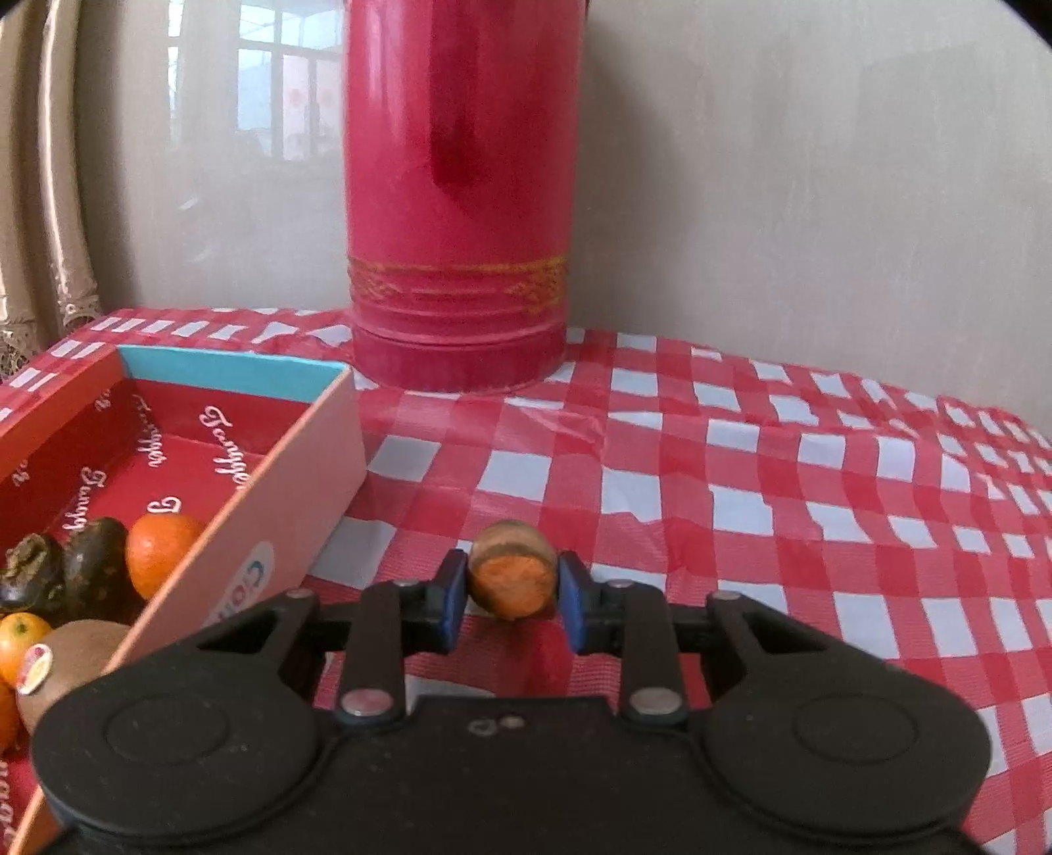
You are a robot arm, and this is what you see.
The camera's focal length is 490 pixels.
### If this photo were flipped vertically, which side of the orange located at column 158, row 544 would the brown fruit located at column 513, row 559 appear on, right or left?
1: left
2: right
2

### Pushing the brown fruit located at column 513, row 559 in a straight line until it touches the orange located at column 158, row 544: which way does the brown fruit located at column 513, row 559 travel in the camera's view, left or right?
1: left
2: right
1

